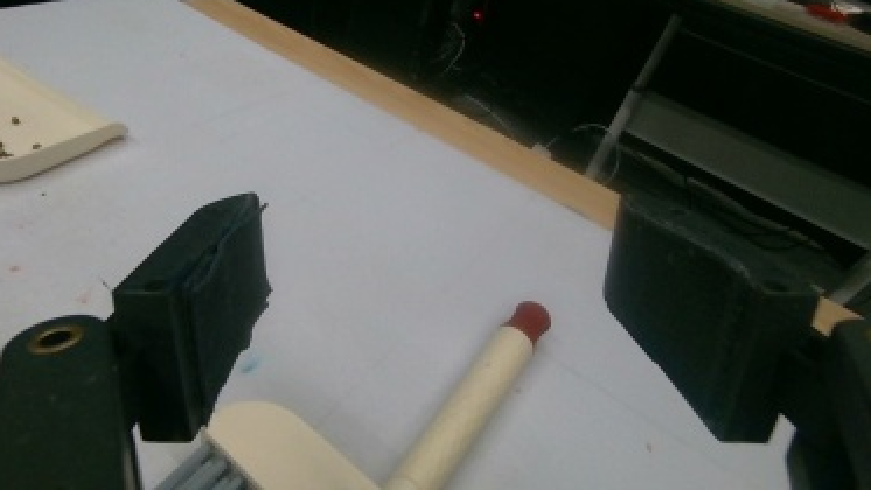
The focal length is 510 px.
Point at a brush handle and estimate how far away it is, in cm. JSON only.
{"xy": [419, 465], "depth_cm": 21.2}
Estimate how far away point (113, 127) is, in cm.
35.3
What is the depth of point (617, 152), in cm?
154.0
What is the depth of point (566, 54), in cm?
165.9
